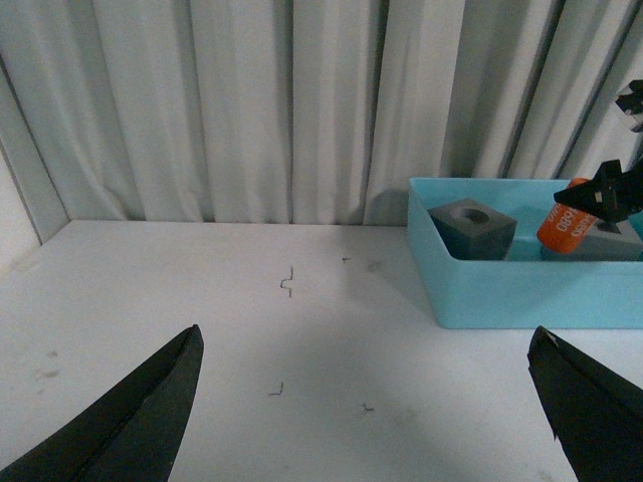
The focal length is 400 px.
Sideways move to line up with the blue box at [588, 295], please. Give it in cm.
=> Just about 29.0 cm right.
Estimate the camera's range to the blue box. Give it in cm.
=> 44.4 cm or so.
Relative to my fingertips, how far to the side is the holed block at [476, 231]? Give it in cm.
=> 18.9 cm right, roughly.
How far ahead along the tool axis is the holed block at [476, 231] from the TCP? Give it in cm.
=> It's 37.1 cm.
